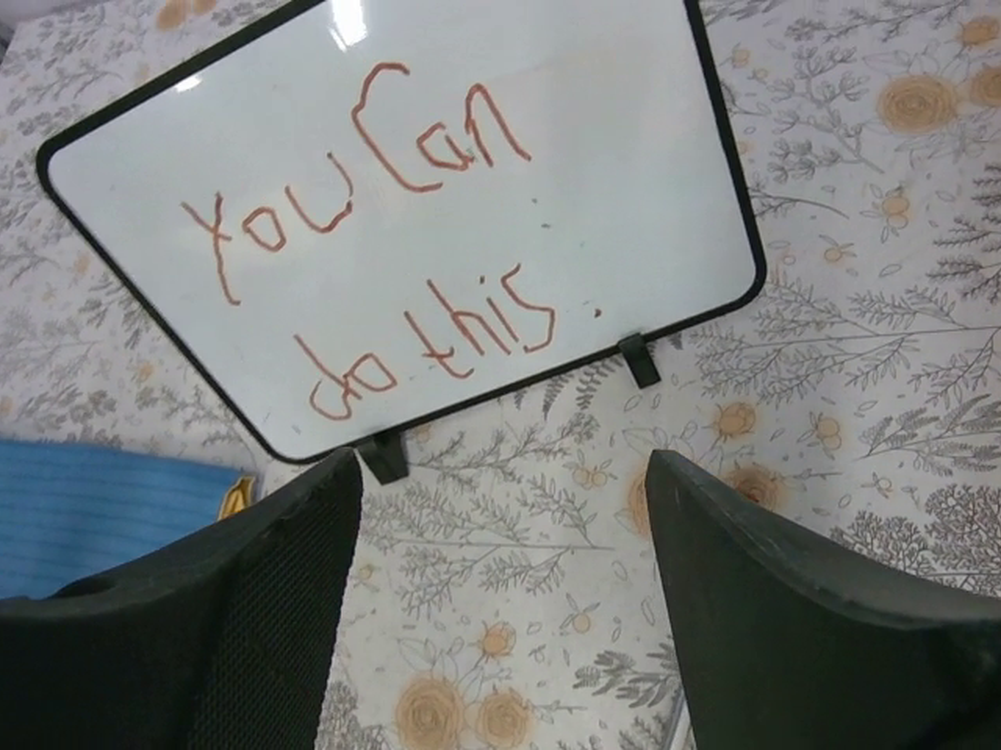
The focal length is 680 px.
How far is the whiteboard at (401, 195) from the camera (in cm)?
32.5
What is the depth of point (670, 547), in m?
0.130
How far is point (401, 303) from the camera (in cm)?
34.6
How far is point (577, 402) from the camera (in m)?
0.389
